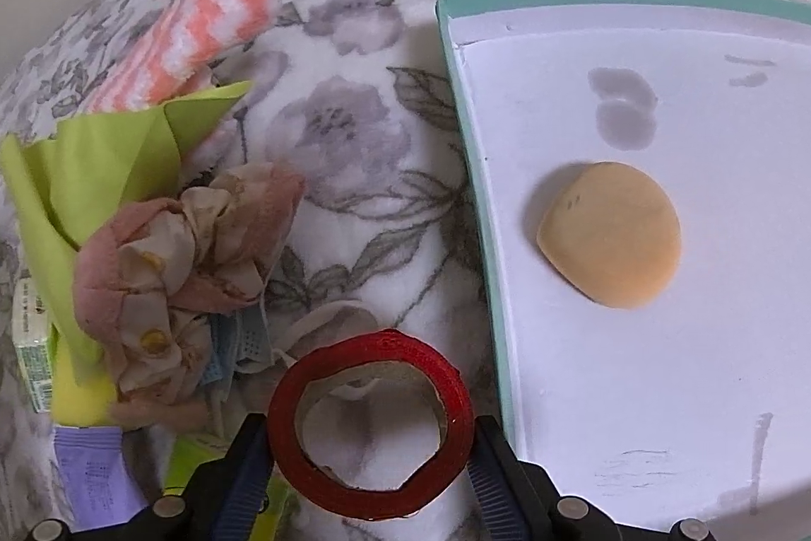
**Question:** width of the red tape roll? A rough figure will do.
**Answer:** around 5 cm

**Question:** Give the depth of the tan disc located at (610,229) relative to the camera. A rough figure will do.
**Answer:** around 12 cm

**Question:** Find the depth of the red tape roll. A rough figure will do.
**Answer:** around 11 cm

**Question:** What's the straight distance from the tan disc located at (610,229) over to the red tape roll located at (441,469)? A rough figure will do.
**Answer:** around 9 cm

